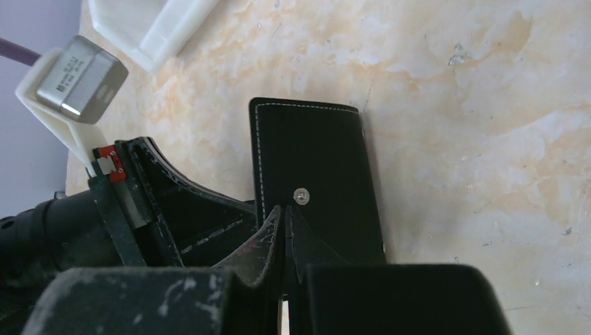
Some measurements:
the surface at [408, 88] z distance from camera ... 18.3 centimetres
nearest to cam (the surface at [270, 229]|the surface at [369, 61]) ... The surface at [270, 229]
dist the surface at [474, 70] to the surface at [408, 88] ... 3.6 centimetres
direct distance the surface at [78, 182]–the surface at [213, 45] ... 42.6 centimetres
